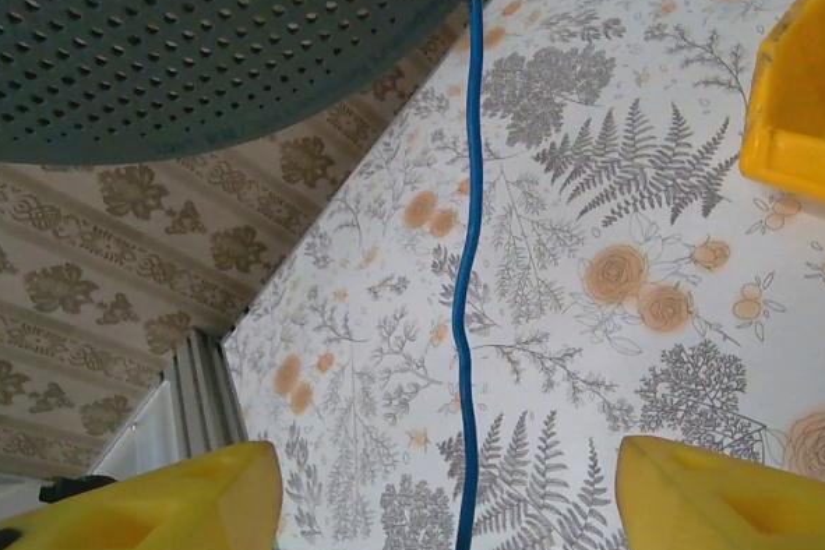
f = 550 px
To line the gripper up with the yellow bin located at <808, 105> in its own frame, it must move 2.6 cm up.
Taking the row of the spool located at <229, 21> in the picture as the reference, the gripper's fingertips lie below it.
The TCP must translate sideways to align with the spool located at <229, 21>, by 4.1 cm left.
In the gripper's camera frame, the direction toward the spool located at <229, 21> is up.
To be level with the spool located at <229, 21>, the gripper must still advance 4.3 cm.
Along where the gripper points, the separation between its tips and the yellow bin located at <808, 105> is 20.8 cm.
